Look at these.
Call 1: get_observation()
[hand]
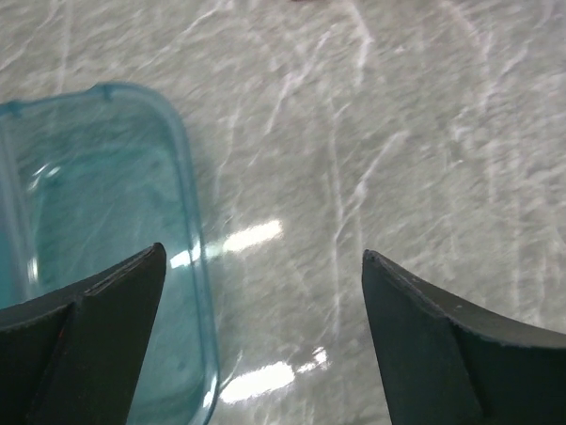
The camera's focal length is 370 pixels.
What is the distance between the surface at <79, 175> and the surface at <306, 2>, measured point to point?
About 360 millimeters.

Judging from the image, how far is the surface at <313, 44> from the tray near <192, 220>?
About 266 millimeters.

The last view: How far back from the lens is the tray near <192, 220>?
About 431 millimeters.

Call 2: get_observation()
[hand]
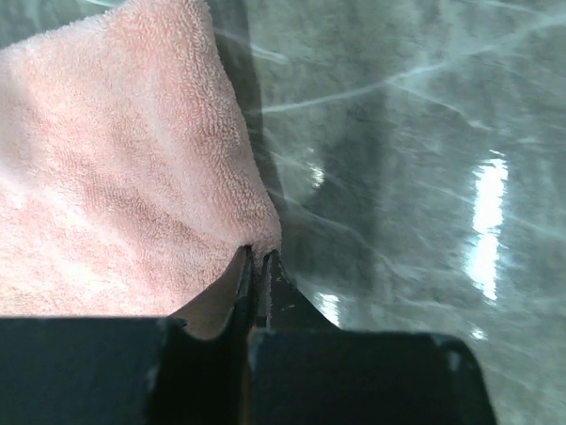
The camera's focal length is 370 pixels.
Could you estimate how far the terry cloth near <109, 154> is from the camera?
About 163 millimeters.

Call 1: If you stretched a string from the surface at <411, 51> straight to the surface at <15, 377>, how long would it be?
About 500 millimeters.

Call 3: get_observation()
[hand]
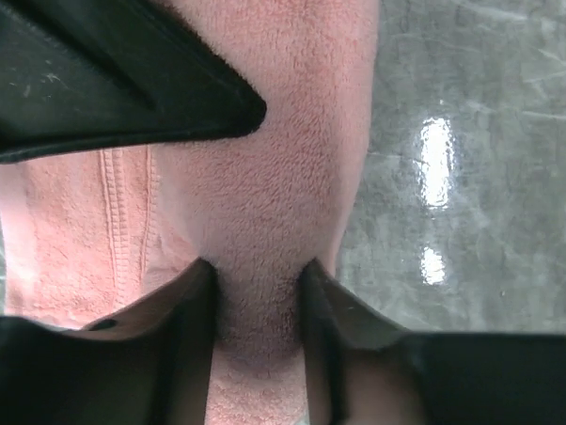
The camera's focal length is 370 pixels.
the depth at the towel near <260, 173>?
About 125 millimeters.

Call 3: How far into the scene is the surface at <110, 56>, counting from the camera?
About 102 millimeters.

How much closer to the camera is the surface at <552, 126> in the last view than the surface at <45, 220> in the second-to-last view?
24 millimeters.

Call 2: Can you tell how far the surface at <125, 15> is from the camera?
About 139 millimeters.

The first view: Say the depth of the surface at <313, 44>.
About 462 millimeters.

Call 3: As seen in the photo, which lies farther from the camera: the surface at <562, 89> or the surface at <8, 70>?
The surface at <562, 89>.

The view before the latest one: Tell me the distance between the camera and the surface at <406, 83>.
About 126 millimeters.

